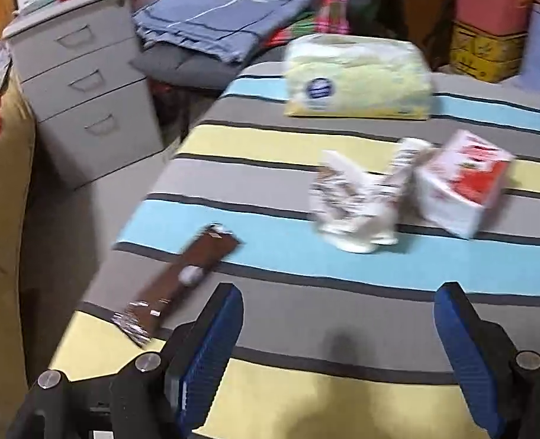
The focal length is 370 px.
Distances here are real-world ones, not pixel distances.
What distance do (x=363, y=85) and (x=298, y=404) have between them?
0.25 meters

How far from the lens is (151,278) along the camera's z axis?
216 millimetres

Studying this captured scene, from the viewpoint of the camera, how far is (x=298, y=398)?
158 millimetres

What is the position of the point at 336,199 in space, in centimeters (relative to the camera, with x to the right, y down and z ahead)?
(4.0, -1.2, 22.1)

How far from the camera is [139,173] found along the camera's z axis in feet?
3.67

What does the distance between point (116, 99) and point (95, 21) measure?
0.25 metres

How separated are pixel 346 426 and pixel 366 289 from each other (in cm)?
7.9

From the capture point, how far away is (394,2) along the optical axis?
26.85 inches

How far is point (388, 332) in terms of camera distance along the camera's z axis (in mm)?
177

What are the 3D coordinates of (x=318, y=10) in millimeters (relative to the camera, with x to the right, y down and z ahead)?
(73, -373, 571)

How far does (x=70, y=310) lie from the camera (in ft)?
2.63

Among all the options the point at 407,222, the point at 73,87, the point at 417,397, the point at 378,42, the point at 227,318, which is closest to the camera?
the point at 227,318

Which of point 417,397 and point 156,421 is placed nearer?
point 156,421

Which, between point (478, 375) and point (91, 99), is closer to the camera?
point (478, 375)

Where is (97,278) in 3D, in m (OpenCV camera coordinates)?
(-0.115, 0.040, 0.220)

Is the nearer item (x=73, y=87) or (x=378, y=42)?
(x=378, y=42)

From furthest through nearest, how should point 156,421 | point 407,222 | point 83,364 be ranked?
point 407,222 > point 83,364 > point 156,421

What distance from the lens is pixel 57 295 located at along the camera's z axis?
832mm

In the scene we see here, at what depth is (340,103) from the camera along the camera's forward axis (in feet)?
1.00

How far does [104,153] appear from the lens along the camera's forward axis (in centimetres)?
107.5

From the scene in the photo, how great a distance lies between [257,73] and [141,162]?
2.849 feet

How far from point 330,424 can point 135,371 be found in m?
0.11

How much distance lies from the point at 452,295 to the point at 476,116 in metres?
0.29
